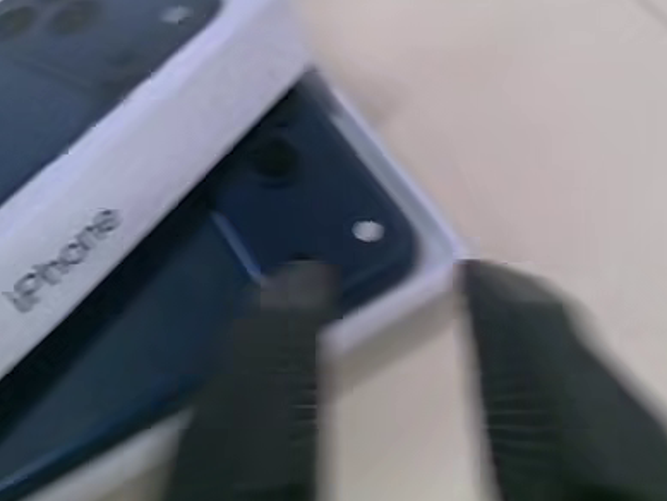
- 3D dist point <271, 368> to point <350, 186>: 10 centimeters
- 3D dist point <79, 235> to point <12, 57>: 6 centimeters
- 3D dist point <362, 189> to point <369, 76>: 6 centimeters
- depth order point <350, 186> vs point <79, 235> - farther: point <350, 186>
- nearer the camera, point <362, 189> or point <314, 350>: point <314, 350>
